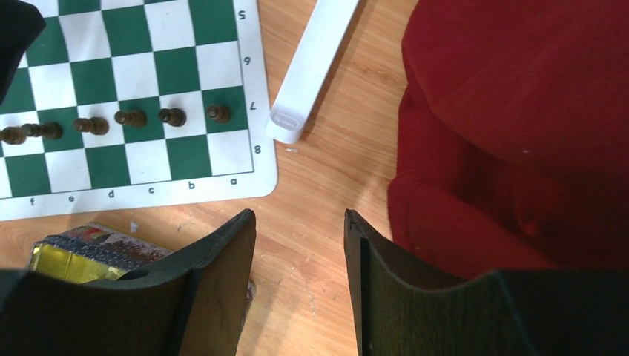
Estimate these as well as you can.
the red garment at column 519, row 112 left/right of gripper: right
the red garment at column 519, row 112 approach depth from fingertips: 0.5 centimetres
